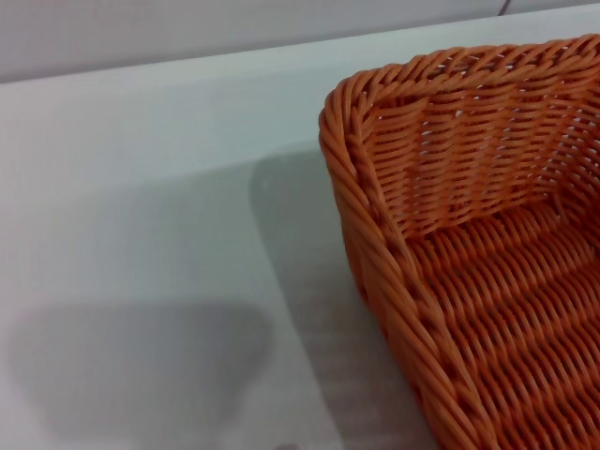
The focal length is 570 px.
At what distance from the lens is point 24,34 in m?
0.384

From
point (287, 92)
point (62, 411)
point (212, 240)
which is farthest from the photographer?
point (287, 92)

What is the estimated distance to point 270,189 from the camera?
1.388ft

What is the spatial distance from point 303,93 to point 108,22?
0.531 feet

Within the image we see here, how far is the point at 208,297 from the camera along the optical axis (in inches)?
14.51

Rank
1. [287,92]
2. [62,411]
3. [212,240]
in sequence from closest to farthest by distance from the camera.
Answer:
[62,411], [212,240], [287,92]

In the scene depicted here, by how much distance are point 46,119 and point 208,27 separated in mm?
140

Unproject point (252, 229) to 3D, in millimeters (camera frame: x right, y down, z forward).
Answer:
(-29, 1, 402)

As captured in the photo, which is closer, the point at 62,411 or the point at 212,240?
the point at 62,411

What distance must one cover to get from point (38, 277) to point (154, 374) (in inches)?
3.76

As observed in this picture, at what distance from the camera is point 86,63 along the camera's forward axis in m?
0.427

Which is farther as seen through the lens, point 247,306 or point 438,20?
point 438,20

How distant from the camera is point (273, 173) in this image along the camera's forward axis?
432 millimetres

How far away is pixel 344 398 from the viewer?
0.350m

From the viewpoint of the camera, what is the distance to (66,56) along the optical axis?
0.414 meters

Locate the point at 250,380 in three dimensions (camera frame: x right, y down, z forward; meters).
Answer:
(-0.026, 0.092, 0.346)

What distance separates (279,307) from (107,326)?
0.107m

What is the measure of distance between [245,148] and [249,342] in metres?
0.157

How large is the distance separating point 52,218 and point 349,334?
0.685 ft

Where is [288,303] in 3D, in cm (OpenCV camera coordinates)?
(-0.4, 5.0, 37.7)

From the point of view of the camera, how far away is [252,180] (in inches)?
16.72

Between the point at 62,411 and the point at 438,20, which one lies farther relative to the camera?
the point at 438,20

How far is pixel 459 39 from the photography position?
0.574m
